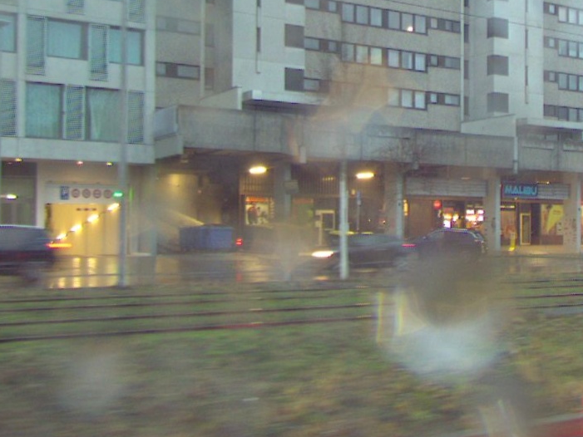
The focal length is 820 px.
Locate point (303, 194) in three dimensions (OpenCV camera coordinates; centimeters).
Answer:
(75, -139, 4964)

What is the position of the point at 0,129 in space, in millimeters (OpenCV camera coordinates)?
(-12526, -3708, 35516)

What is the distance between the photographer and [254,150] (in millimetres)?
45446

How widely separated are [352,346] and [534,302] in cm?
481

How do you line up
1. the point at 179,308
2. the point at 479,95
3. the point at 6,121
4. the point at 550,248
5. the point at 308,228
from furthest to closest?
1. the point at 479,95
2. the point at 308,228
3. the point at 550,248
4. the point at 6,121
5. the point at 179,308

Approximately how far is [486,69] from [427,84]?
465cm

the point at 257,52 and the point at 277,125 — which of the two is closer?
the point at 277,125

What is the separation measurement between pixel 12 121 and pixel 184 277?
21.1m

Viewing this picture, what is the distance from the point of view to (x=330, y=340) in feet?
28.7

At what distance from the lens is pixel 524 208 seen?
6067 cm

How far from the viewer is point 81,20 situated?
1477 inches

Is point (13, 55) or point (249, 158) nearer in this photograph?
point (13, 55)

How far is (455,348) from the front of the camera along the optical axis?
8296 mm

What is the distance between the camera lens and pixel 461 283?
16.0 m

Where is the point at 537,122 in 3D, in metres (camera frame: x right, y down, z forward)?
(18.42, -6.89, 60.69)

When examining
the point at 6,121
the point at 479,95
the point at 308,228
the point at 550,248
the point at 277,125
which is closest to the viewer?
the point at 6,121

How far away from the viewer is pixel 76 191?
3969 centimetres

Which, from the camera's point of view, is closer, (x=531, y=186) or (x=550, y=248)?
(x=550, y=248)

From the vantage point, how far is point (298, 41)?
176ft

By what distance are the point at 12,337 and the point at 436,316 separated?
5148 millimetres

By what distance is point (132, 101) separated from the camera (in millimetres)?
38328

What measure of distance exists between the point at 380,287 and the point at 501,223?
142 ft

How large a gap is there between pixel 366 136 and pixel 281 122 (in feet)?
19.6
